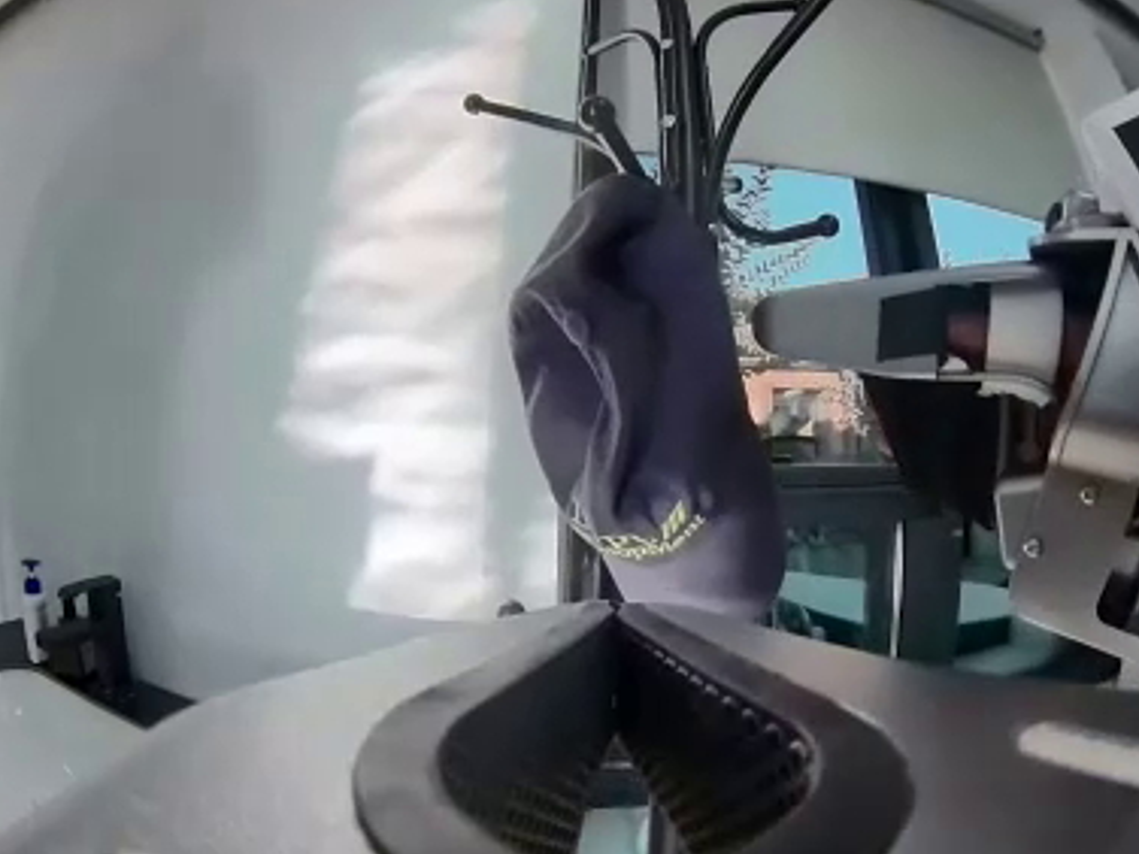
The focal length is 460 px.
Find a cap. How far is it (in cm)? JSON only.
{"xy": [652, 461], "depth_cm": 20.9}
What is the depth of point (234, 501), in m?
0.511
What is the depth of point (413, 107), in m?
0.608
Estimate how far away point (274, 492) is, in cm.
51.7
